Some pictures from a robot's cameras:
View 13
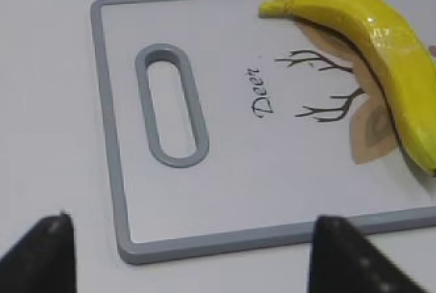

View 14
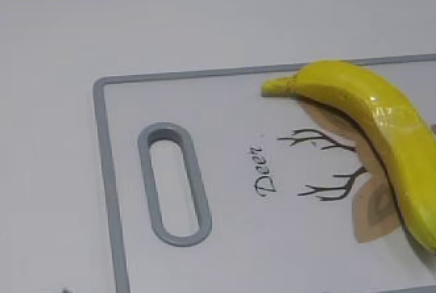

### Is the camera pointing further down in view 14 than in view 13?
No.

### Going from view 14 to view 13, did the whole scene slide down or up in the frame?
Up.

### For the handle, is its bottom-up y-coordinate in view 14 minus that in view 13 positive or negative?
Negative.

